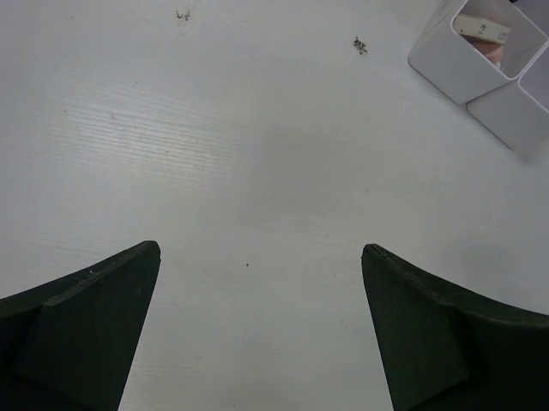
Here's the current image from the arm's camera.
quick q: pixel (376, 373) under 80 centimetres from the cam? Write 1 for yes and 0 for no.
1

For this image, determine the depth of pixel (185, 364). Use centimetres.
30.2 centimetres

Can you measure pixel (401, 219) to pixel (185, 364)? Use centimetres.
26.7 centimetres

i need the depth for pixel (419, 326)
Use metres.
0.091 metres

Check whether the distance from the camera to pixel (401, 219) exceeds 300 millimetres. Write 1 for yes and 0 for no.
1

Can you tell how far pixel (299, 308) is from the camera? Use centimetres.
33.4 centimetres

